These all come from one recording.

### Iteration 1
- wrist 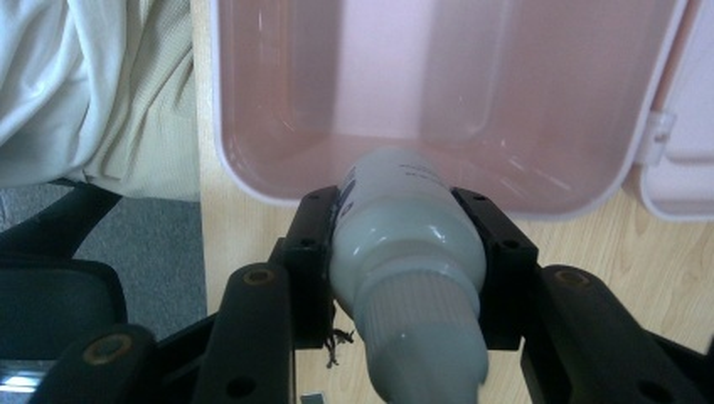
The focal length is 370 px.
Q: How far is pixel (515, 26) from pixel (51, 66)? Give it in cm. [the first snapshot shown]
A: Approx. 29.6 centimetres.
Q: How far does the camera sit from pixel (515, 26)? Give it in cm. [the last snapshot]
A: Approx. 22.6 centimetres.

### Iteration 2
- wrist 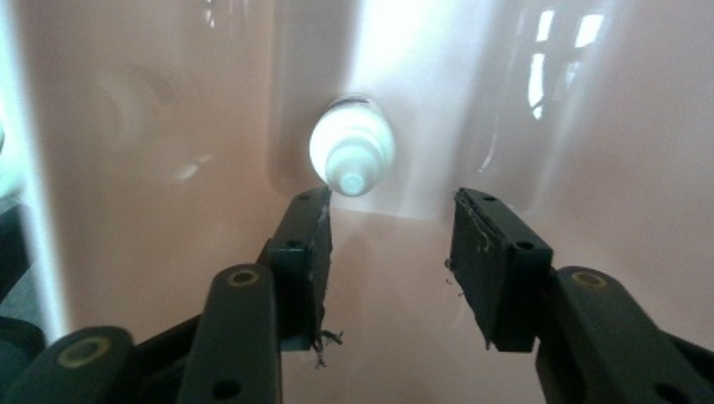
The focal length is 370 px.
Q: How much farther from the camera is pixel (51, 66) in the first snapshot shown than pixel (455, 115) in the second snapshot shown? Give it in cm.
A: 6.7 centimetres.
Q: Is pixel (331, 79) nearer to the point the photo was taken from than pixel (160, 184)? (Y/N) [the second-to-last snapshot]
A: Y.
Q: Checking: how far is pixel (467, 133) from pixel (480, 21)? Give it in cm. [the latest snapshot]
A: Approx. 4.7 centimetres.
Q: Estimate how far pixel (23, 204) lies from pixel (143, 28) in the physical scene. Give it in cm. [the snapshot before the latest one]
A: Approx. 88.2 centimetres.
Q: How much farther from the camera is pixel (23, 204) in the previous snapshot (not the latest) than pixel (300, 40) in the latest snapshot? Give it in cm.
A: 70.0 centimetres.
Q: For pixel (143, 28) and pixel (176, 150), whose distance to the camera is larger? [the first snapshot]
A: Pixel (176, 150).
